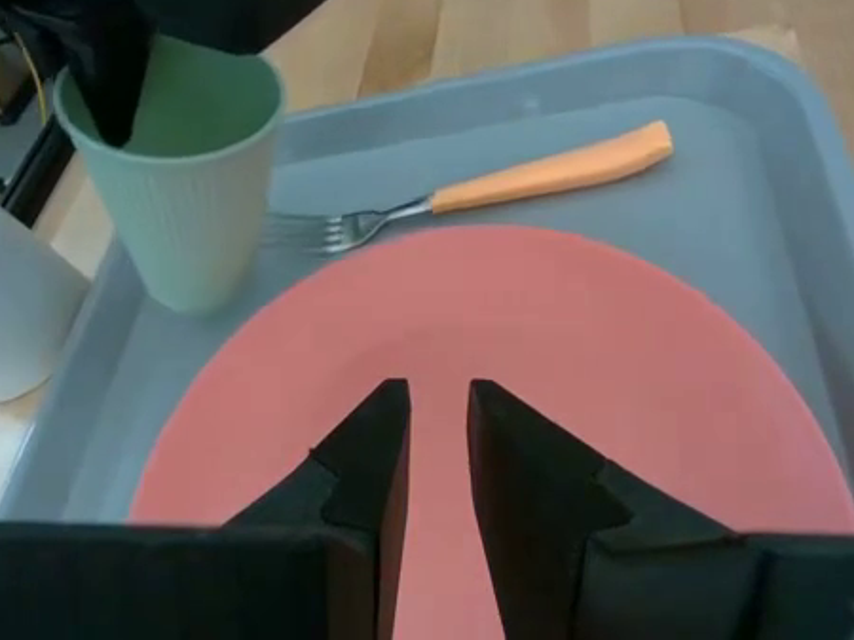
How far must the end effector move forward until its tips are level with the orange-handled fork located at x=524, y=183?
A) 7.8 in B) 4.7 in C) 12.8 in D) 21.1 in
A) 7.8 in
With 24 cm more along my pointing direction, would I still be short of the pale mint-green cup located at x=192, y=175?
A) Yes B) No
B) No
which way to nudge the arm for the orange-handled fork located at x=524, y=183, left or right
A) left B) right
B) right
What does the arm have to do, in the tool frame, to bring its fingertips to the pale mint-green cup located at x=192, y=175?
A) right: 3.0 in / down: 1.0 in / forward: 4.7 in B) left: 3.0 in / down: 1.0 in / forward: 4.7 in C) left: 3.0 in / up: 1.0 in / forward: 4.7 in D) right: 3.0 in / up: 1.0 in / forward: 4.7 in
C) left: 3.0 in / up: 1.0 in / forward: 4.7 in
